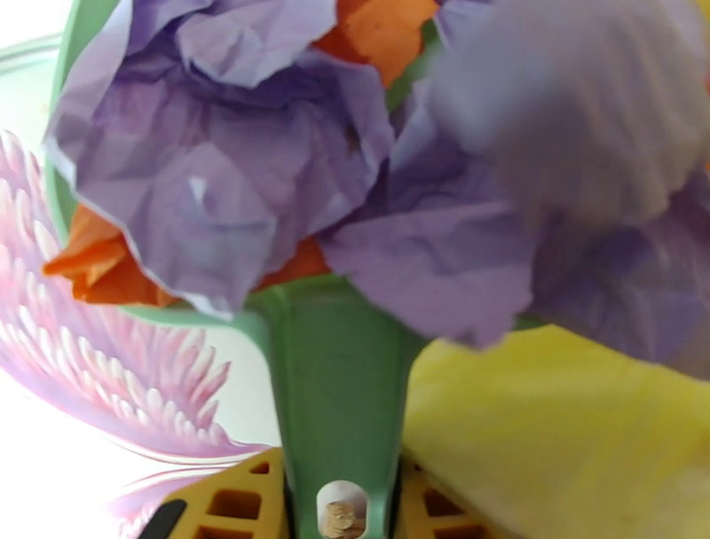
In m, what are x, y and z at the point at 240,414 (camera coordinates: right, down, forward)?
(-0.126, 0.163, 0.412)

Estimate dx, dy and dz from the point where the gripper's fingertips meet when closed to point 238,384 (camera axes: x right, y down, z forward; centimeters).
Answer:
(-12.8, 7.5, 31.8)

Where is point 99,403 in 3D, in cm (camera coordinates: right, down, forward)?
(-29.5, 15.0, 35.0)

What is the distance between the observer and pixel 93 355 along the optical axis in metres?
0.35

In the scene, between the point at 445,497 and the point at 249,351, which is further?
the point at 249,351

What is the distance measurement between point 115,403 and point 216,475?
39.0 cm

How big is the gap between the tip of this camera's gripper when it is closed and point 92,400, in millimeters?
411

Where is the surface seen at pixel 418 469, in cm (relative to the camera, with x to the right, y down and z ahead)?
(1.6, 4.4, 7.6)

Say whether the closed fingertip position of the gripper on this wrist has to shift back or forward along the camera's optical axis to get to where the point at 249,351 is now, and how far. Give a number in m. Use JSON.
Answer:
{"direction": "forward", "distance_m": 0.319}

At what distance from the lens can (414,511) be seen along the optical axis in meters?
0.06

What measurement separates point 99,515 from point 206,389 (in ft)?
0.92

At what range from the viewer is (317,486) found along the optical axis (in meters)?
0.07

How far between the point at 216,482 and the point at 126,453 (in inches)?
16.52

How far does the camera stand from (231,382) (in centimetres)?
40.6

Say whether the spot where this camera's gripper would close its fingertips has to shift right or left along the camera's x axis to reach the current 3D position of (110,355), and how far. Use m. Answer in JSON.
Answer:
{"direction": "left", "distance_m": 0.271}

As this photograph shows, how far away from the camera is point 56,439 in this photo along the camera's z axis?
0.33 m

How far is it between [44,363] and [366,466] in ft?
1.47

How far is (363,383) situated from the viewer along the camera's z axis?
69 mm

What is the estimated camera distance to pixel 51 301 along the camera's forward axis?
32.2 cm

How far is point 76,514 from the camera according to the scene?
330 millimetres

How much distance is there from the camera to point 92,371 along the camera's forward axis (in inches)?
13.63

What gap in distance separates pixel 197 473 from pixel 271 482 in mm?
418

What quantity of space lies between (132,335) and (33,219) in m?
0.19

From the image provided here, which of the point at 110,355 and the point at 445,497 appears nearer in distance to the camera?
the point at 445,497
